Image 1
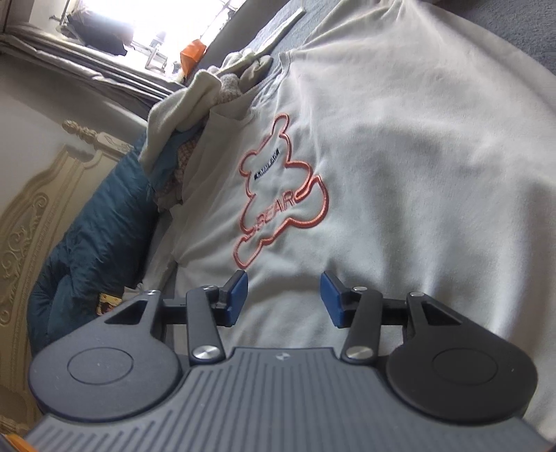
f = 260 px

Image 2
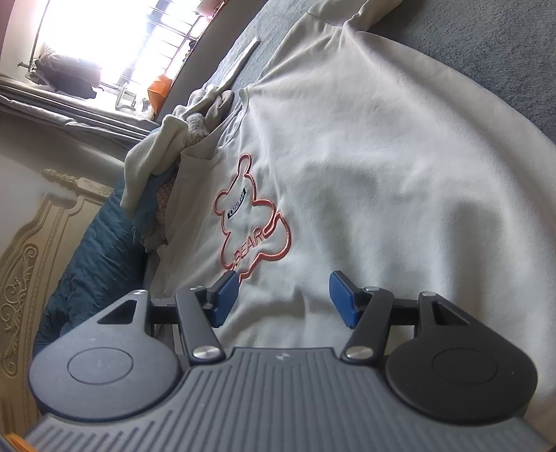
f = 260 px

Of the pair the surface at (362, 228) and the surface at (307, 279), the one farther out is the surface at (307, 279).
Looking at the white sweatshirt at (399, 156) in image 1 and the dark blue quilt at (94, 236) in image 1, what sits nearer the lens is the white sweatshirt.
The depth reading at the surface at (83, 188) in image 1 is 121.3cm.
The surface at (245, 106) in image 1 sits 46.2cm from the camera.
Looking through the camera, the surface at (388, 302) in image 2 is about 8.5cm away.
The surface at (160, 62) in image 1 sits 203.0cm from the camera.
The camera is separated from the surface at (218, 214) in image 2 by 38.1cm.
